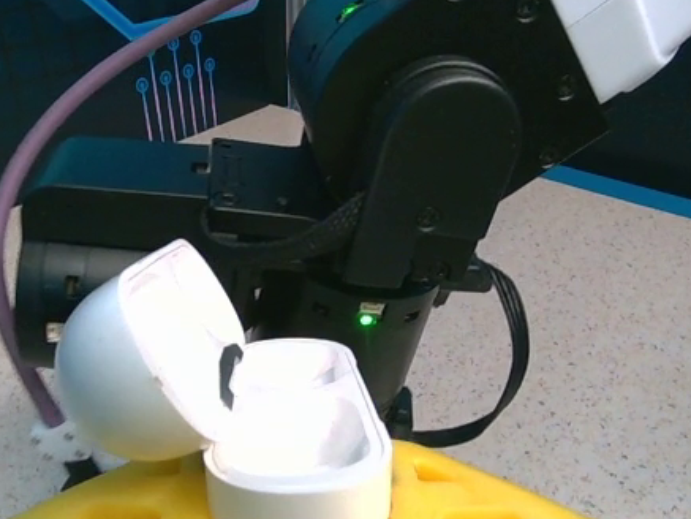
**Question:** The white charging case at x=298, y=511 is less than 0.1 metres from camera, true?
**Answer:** yes

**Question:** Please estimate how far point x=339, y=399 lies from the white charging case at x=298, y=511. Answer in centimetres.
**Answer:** Just about 2.0 centimetres.

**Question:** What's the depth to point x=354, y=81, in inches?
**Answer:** 5.4 inches from the camera.

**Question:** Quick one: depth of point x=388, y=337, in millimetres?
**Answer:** 187 millimetres from the camera.

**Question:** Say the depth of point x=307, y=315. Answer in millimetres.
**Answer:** Point x=307, y=315 sits about 182 millimetres away.

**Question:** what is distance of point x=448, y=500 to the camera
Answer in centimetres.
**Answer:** The depth is 7.0 centimetres.

